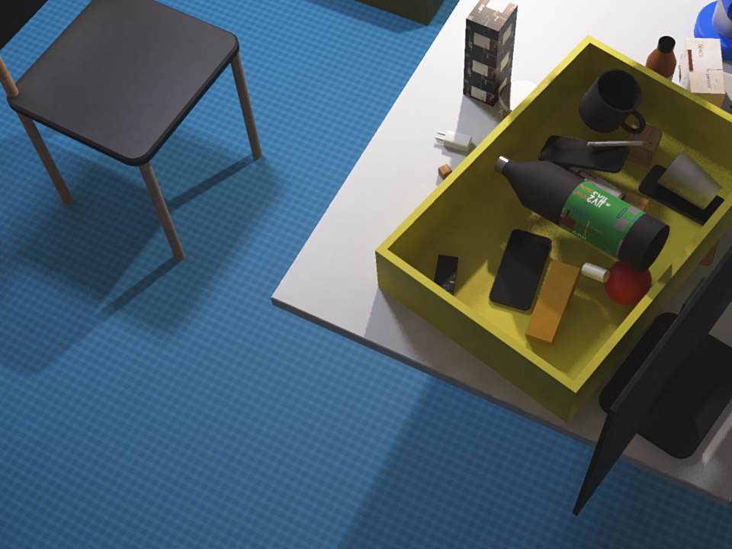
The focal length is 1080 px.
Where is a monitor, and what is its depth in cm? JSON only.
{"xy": [685, 395], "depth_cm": 173.5}
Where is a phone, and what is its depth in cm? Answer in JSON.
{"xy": [583, 154], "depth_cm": 191.1}
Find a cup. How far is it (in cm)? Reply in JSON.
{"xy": [690, 181], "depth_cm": 186.9}
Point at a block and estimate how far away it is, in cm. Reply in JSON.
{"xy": [553, 303], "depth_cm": 178.7}
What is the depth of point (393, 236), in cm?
178.6
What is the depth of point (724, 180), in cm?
194.8
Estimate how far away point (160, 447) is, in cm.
260.7
